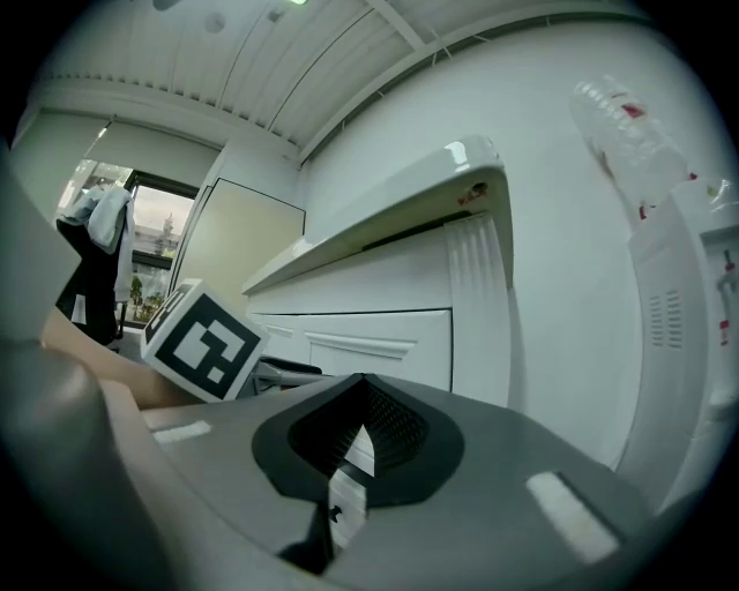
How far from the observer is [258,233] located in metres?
1.232

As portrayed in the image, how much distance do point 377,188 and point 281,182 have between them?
223.9 cm

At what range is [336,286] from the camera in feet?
0.931

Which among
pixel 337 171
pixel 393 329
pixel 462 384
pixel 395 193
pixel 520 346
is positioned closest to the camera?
pixel 462 384

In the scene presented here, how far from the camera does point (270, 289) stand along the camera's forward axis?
1.703ft

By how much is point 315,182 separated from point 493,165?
198.4 centimetres

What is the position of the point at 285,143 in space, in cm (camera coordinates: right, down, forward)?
(-109.7, -195.2, 175.0)

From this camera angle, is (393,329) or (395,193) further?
(393,329)

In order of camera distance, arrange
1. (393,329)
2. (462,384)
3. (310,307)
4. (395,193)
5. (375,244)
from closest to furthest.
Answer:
(462,384) → (395,193) → (393,329) → (375,244) → (310,307)

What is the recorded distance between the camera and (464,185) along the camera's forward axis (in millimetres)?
124

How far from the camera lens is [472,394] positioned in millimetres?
129

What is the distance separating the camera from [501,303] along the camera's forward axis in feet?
0.421

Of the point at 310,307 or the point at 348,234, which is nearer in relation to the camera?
the point at 348,234

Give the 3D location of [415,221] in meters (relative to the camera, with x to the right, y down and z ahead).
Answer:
(0.050, -0.078, 0.181)

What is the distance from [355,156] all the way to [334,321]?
4.883ft

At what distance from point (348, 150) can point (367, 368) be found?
69.99 inches

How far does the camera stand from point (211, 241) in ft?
3.121

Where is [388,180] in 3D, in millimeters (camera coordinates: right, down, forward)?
(21, -122, 172)

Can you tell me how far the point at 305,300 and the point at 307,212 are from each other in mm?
1582

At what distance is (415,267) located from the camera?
0.633ft

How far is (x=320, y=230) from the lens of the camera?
0.844 ft

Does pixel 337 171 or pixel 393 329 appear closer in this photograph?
pixel 393 329

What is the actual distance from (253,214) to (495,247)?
166.3 centimetres
